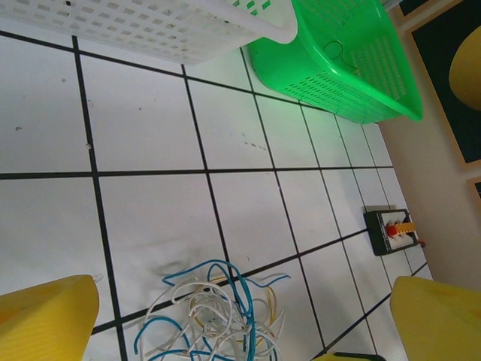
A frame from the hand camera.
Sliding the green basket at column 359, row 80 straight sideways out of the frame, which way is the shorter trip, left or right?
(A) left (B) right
B
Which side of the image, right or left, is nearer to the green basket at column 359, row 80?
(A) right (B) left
A
